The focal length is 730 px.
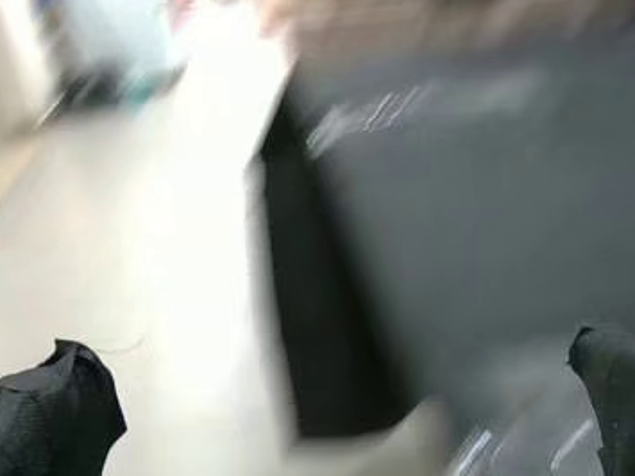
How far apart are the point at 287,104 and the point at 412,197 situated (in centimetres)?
33.9

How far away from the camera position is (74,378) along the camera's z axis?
0.285 ft

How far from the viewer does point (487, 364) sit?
0.30 meters

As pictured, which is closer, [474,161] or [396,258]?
[396,258]

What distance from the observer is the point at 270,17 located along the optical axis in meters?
1.17

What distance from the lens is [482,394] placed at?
281 mm

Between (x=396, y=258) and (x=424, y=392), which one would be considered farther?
(x=396, y=258)

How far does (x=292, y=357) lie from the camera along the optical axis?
30.66 inches

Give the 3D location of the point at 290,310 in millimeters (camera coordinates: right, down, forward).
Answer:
(-29, 78, 778)

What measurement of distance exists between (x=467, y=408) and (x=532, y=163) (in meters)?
0.24

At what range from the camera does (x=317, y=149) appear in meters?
0.56

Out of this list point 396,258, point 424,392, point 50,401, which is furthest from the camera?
point 396,258

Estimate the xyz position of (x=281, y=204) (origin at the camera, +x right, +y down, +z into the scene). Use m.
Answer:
(-0.038, -0.032, 0.780)

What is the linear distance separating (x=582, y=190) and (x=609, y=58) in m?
0.37

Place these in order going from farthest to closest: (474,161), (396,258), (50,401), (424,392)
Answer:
(474,161), (396,258), (424,392), (50,401)

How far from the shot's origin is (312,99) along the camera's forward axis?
687mm

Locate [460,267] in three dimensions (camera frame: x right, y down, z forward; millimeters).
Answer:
(71, 16, 372)

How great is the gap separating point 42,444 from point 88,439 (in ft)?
0.05

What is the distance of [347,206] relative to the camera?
0.45 m

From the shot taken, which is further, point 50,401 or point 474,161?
point 474,161

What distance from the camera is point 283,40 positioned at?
117.7 centimetres

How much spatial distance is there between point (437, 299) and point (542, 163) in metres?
0.17

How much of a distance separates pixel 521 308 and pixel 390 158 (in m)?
0.20
